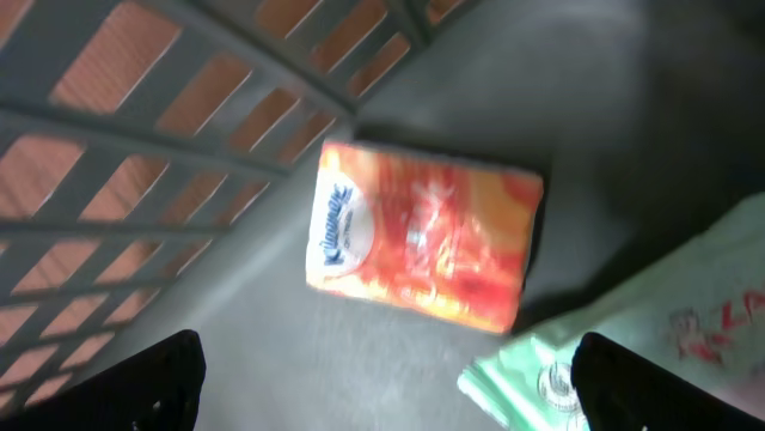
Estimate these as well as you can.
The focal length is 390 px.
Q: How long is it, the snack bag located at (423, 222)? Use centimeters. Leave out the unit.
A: 7.2
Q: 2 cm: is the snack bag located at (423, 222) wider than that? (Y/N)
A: Y
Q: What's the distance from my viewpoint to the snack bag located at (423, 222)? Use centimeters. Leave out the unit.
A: 12.4
